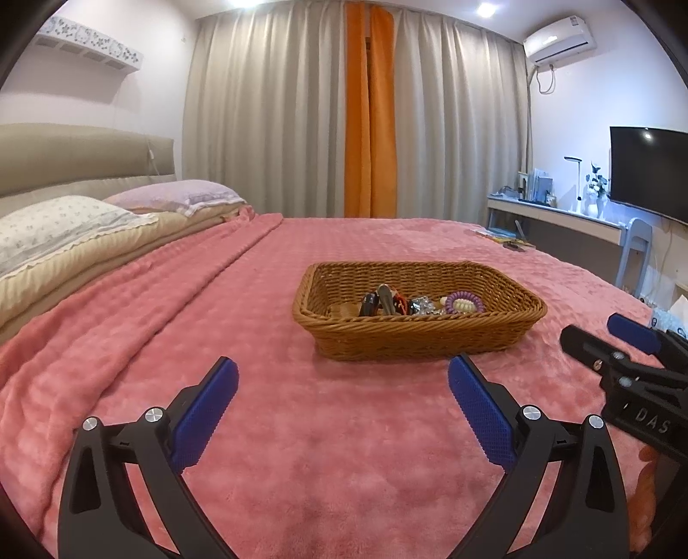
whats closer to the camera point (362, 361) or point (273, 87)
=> Of point (362, 361) and point (273, 87), nearest the camera position is point (362, 361).
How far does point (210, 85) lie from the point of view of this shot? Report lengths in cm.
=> Point (210, 85) has a depth from the camera of 153.0 cm.
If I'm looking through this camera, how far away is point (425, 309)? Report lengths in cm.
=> Relative to the camera, point (425, 309) sits at a depth of 32.5 cm.
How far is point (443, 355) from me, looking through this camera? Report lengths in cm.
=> Point (443, 355) has a depth from the camera of 26.9 cm.
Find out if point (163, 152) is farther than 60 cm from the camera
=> yes
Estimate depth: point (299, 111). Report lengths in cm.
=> From the lens, point (299, 111) is about 168.2 cm away.
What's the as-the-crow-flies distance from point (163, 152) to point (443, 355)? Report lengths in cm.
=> distance from point (163, 152) to point (443, 355) is roughly 178.0 cm
